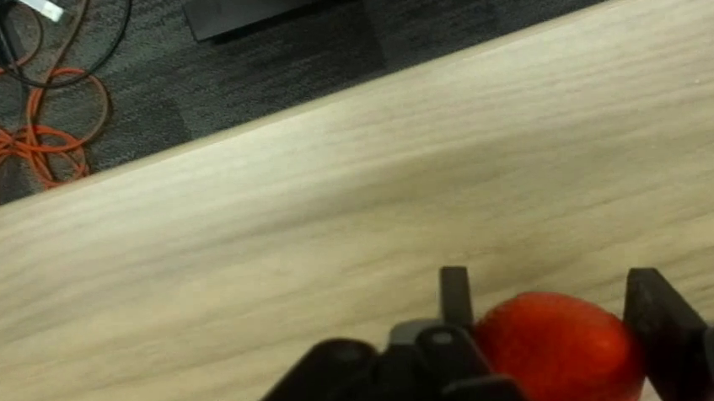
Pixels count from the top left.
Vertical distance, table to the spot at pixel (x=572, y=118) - 0 mm
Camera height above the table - 211 mm
